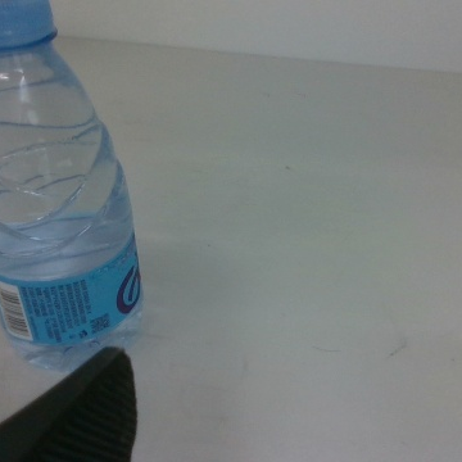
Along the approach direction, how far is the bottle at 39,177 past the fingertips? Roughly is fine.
106 mm
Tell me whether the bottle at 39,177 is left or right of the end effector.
Left
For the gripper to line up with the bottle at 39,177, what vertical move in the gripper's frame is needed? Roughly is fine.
Up by 15 mm
